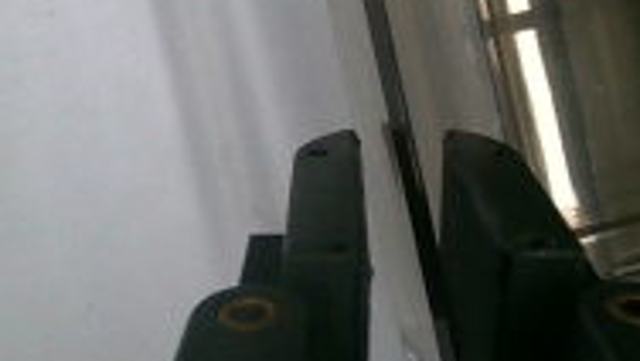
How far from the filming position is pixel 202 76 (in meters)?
0.152

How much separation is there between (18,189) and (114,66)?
0.102ft

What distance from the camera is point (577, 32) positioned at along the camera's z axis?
0.521ft

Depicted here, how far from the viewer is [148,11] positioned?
150 millimetres

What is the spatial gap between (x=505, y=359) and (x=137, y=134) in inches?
3.85

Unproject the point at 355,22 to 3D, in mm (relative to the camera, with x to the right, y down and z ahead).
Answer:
(8, -33, 154)

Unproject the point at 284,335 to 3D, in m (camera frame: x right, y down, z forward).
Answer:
(-0.003, 0.014, 0.067)

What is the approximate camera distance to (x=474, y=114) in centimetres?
15.9

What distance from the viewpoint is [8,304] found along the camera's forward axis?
0.151 meters

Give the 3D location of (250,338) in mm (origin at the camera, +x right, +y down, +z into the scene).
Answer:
(-6, 14, 67)

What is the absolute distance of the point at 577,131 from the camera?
0.528 feet

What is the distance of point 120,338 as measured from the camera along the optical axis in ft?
0.505

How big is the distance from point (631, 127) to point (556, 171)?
0.020 meters

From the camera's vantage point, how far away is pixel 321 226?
0.081 meters

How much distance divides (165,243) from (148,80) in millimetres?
34

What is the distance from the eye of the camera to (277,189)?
0.510 ft
